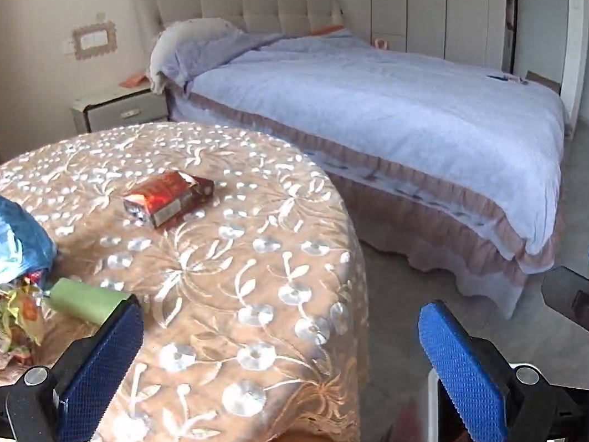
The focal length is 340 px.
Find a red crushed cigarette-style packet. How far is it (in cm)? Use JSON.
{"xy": [169, 196], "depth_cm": 33.5}
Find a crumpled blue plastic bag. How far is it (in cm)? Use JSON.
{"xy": [14, 238], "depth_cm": 23.0}
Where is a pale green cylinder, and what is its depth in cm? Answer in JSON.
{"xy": [86, 301], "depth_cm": 21.7}
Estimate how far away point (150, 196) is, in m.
0.325
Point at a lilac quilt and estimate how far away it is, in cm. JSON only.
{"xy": [388, 107], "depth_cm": 90.8}
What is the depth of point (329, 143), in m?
1.047
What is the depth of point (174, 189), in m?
0.341
